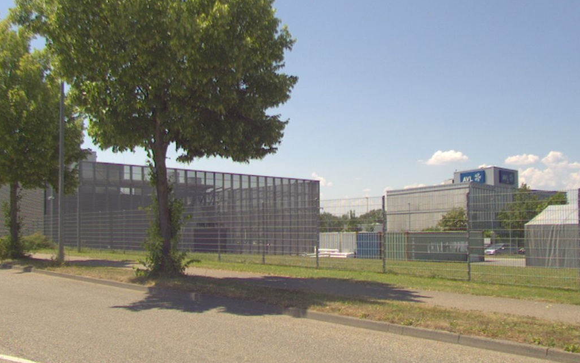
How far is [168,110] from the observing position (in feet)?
41.2

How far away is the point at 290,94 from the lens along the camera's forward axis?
13.4 m

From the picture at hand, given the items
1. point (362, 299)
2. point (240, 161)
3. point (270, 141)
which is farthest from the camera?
point (240, 161)

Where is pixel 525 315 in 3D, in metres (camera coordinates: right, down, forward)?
(3.54, 1.97, 8.67)

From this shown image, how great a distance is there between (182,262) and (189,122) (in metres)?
3.28

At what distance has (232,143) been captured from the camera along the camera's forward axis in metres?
12.2

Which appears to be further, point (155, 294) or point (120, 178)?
point (120, 178)

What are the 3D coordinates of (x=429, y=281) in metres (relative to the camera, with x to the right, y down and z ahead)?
(3.34, 2.36, 13.76)

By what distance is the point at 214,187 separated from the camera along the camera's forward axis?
6025 centimetres

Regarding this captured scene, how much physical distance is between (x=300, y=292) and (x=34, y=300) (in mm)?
5315

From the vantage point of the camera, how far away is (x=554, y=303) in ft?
33.4

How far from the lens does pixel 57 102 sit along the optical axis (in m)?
20.9

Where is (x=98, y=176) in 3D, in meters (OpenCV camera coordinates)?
(-17.60, -0.48, 51.28)

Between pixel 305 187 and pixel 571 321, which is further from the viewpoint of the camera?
pixel 305 187

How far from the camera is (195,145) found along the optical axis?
12.7 metres

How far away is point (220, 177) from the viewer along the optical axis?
61.1 metres

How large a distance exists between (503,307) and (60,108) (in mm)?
17504

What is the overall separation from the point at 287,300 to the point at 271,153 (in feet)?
13.1

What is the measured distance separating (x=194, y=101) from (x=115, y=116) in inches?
78.8

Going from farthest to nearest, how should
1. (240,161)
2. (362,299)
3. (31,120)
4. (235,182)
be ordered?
(235,182), (31,120), (240,161), (362,299)

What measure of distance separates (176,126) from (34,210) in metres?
43.6

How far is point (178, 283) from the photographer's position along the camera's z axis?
12.1 metres

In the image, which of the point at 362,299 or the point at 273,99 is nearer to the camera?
the point at 362,299
